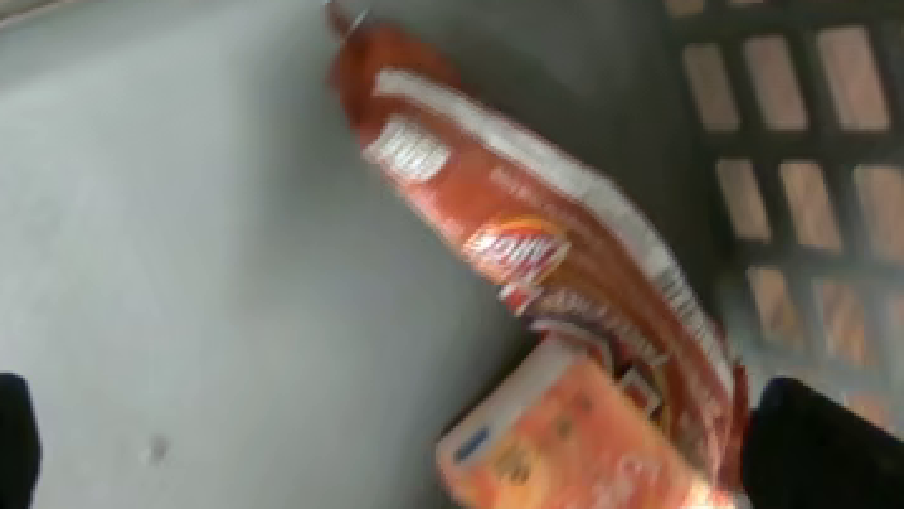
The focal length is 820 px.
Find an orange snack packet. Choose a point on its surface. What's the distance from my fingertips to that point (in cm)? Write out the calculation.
Where the fingertips would meet: at (378, 424), depth ≈ 9.5 cm
Orange snack packet: at (527, 212), depth ≈ 21.9 cm
Ahead = object depth - fingertip depth = 21.9 - 9.5 = 12.4 cm
Right of the fingertips ≈ 3.9 cm
Down from the fingertips ≈ -1.3 cm
Distance = sqrt(ahead^2 + right^2 + down^2) = sqrt(12.4^2 + 3.9^2 + (-1.3)^2) = 13.1 cm
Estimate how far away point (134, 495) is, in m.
0.216
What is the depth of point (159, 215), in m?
0.213
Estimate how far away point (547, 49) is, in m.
0.242
